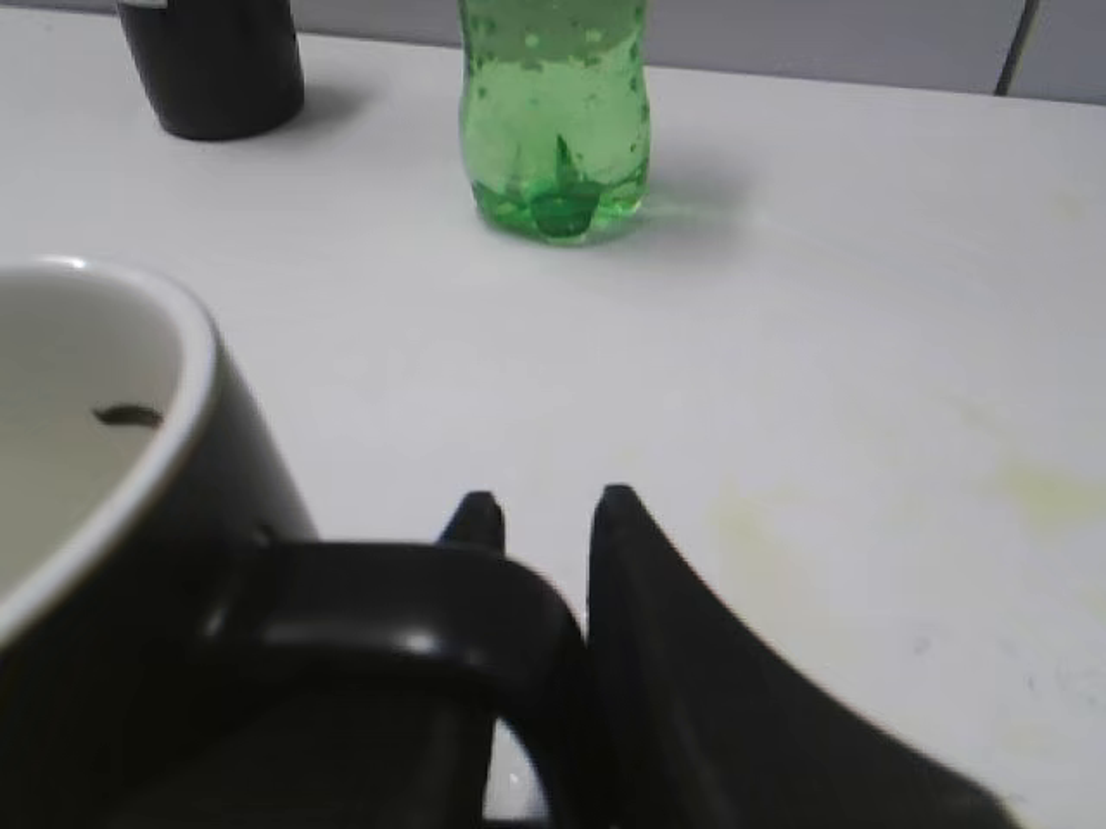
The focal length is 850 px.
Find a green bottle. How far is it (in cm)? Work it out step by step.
Pixel: (555, 107)
Edge pixels: (461, 119), (648, 117)
Apparent size = √((648 − 461)² + (119 − 117)²) = 187 px
Physical size ≈ 5.7 cm
Distance from the camera = focal length × physical size ÷ apparent size = 850 × 5.7 ÷ 187 = 25.9 cm
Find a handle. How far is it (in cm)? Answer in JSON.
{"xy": [455, 617], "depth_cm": 6.9}
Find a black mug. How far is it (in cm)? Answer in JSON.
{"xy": [170, 582], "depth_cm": 6.9}
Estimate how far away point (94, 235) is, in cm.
27.9
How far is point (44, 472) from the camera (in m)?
0.123
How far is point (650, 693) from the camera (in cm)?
7.6
